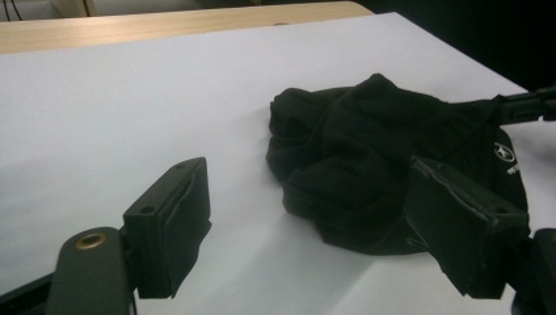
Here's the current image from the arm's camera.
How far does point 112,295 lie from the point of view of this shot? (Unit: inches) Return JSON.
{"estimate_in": 1.9}
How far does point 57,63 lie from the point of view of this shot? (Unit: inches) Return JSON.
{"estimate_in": 10.0}
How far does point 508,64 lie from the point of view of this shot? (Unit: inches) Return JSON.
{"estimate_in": 26.1}
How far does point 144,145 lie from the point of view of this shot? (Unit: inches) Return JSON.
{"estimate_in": 8.4}
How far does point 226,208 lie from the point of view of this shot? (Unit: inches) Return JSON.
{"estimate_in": 7.6}
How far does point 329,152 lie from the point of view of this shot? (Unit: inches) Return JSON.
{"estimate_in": 8.3}
